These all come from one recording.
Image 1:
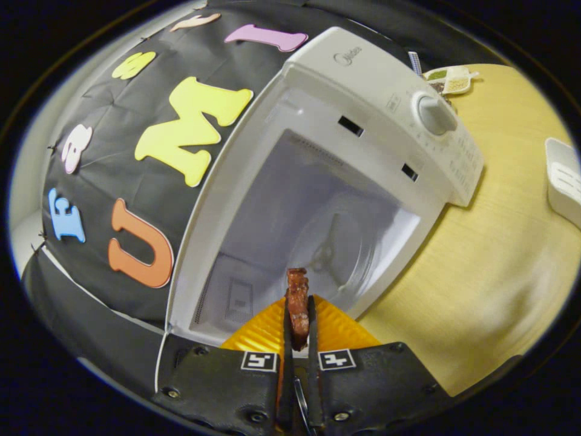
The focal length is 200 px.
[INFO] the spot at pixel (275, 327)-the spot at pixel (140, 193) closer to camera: spot at pixel (275, 327)
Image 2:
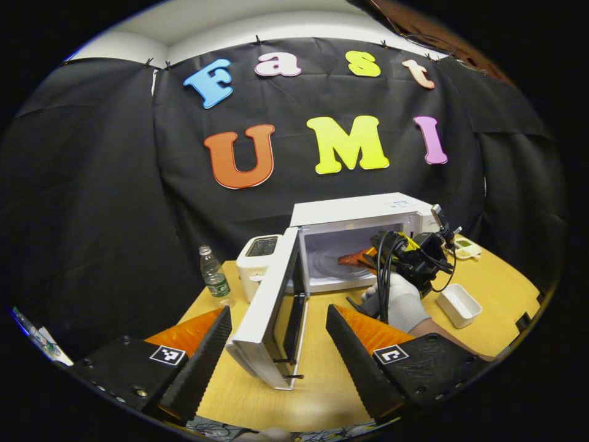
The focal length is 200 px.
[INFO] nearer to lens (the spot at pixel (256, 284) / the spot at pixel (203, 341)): spot at pixel (203, 341)
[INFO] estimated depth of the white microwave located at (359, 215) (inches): 17.6
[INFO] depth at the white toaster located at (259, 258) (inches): 18.6
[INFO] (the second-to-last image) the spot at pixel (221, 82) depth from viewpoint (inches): 17.8
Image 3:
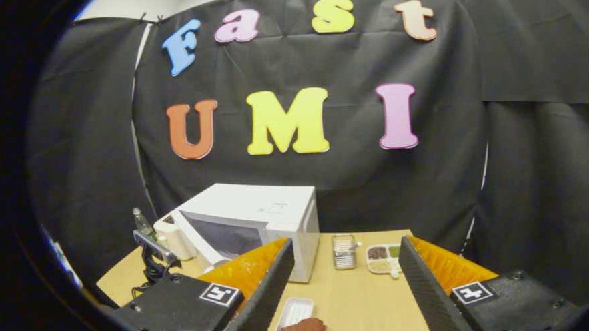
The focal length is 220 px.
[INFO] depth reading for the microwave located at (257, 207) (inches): 24.8
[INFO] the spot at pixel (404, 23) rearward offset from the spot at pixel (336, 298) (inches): 7.0
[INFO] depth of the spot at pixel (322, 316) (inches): 16.6
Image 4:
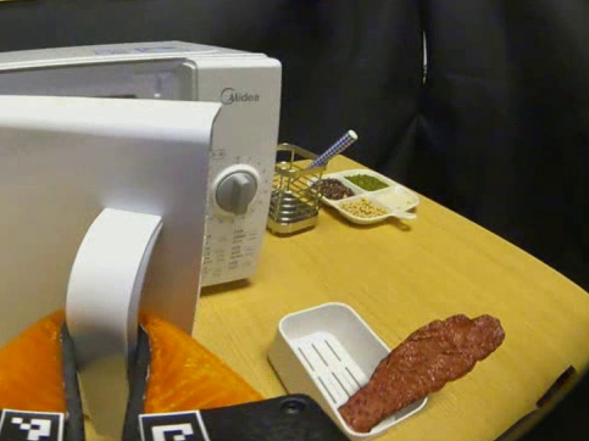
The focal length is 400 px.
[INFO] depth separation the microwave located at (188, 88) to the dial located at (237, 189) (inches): 2.3
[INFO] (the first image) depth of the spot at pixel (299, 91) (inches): 4.3
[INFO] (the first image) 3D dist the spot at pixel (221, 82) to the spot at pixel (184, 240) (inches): 24.7
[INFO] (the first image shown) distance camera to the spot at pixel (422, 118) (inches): 4.5
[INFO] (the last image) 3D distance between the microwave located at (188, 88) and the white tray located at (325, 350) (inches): 10.5
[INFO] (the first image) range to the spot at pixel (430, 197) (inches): 7.1
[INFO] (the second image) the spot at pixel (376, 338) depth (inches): 3.5
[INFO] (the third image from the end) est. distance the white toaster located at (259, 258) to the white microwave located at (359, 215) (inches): 10.7
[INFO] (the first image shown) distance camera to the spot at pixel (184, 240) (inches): 5.3
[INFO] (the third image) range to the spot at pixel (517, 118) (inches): 17.2
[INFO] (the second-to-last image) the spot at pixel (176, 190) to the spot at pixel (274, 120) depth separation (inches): 6.7
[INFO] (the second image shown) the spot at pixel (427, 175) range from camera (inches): 30.6
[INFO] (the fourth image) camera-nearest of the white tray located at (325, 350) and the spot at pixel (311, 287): white tray located at (325, 350)
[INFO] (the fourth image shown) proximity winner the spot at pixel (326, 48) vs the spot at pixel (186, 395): spot at pixel (186, 395)
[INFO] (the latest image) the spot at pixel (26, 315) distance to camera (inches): 5.4
